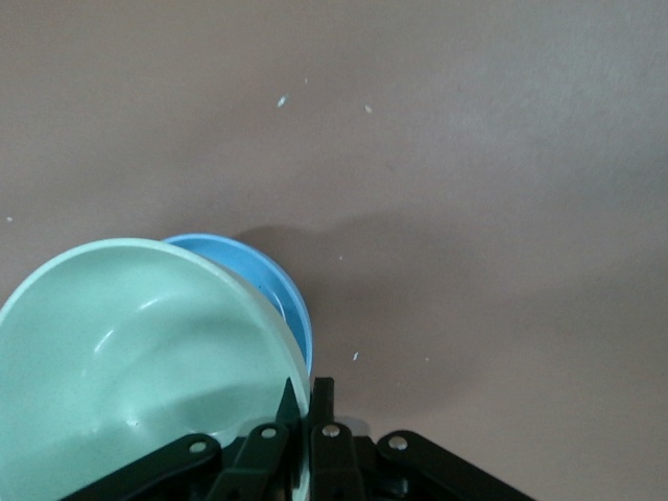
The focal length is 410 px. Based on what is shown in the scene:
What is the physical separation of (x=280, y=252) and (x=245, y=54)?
0.442 ft

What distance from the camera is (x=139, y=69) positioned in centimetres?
28.0

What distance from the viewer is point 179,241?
0.227 metres

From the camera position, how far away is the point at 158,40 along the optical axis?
276mm

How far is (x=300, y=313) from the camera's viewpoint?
235mm

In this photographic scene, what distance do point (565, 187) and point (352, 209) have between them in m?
0.134

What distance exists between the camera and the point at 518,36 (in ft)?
0.798

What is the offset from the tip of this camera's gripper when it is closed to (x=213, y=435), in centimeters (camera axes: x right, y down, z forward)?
(-4.4, 2.2, 1.5)

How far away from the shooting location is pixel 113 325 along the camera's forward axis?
6.77 inches

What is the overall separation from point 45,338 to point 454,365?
0.229m

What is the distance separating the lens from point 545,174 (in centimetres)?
24.9

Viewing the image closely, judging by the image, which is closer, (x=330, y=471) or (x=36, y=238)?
(x=330, y=471)

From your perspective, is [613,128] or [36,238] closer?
[613,128]

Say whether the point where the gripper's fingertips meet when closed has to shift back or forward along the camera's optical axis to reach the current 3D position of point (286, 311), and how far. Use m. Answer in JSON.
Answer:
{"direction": "forward", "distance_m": 0.076}

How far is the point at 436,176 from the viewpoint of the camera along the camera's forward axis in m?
0.260

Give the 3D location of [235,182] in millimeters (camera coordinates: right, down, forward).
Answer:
(-70, -48, 279)

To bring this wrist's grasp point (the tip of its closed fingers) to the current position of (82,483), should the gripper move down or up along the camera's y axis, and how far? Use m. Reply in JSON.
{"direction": "down", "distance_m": 0.033}

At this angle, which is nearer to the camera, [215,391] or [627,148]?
[215,391]

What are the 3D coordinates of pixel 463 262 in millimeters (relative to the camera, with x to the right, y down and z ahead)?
(83, 7, 263)

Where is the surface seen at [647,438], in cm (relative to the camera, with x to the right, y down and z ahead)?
(19.8, 11.9, 25.5)

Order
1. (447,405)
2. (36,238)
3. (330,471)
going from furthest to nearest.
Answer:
(36,238), (447,405), (330,471)

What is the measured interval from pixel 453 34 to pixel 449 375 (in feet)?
0.721

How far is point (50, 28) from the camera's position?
0.944 ft

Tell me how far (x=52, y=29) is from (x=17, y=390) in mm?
265

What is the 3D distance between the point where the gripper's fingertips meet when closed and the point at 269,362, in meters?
0.024

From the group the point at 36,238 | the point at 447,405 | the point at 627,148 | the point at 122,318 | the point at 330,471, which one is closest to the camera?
the point at 330,471

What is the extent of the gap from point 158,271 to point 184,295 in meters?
0.016
